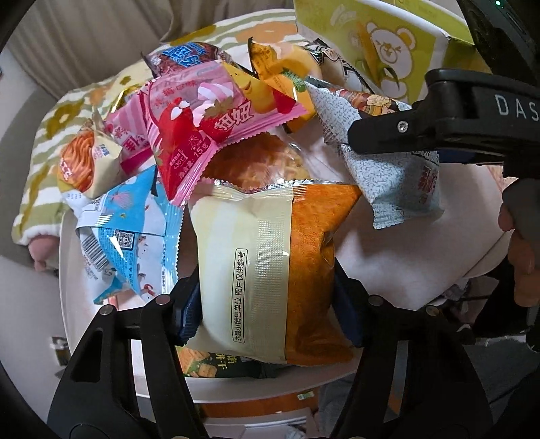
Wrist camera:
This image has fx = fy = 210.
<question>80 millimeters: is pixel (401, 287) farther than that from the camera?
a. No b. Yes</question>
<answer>b</answer>
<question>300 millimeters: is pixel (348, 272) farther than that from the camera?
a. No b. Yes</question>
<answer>a</answer>
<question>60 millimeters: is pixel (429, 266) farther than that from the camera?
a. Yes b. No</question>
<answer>a</answer>
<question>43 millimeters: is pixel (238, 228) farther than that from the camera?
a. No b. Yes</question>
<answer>b</answer>
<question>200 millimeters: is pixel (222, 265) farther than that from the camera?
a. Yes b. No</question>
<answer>b</answer>
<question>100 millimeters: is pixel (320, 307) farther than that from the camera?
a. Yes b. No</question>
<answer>b</answer>
